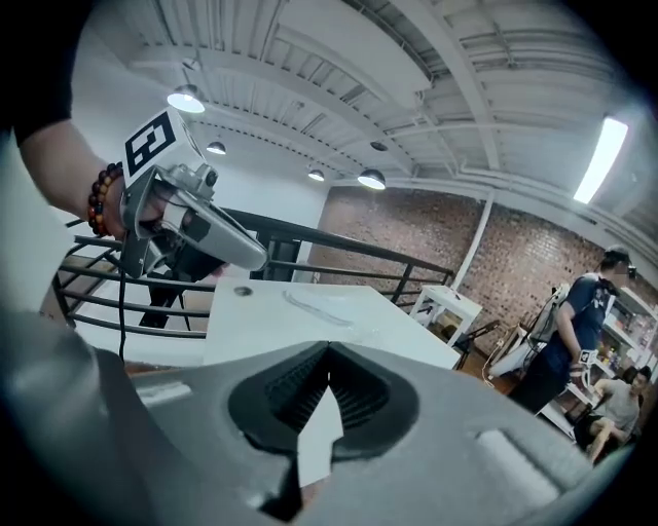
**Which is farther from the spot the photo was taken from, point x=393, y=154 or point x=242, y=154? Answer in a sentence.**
It would be point x=242, y=154.

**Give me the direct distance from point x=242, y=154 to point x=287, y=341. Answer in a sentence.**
I'd say 18.9 feet.

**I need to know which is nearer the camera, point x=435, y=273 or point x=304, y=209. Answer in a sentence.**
That's point x=435, y=273.

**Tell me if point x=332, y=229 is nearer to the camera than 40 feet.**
Yep.

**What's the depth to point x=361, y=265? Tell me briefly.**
About 13.6 feet.

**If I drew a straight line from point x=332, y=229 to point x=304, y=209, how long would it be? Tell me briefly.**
About 4.5 feet, straight-line.

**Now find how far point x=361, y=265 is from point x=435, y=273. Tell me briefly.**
Best guess: 6.3 feet.

